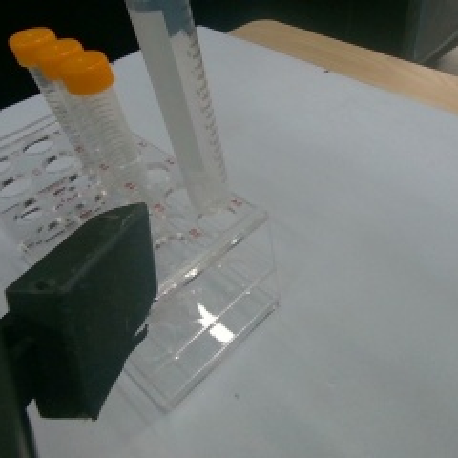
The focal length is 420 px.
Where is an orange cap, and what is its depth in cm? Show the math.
Location: (86, 71)
Opposite edges: (64, 83), (109, 64)
Span in pixels = √((109 - 64)² + (83 - 64)²) = 49 px
Actual span ≈ 2.2 cm
Distance = focal length · actual span / span in pixels = 420 · 2.2 / 49 = 18.9 cm
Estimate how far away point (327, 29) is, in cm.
131.5
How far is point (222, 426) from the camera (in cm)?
18.7
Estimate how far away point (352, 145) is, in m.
0.33
